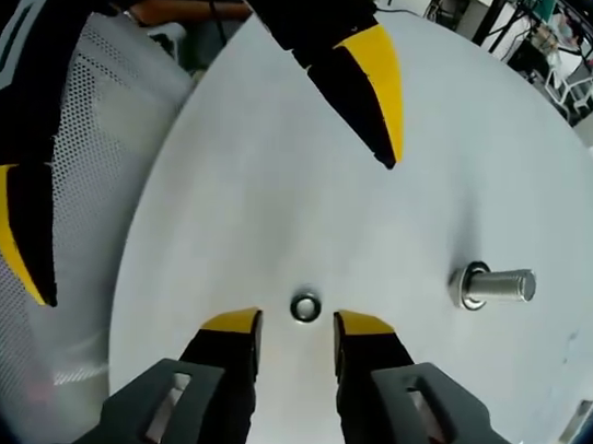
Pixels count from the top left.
Give me the range from the camera to the small metal washer. Use cm.
Answer:
13.5 centimetres
Please work out how wide the small metal washer is. Use cm.
Answer:
1.9 centimetres
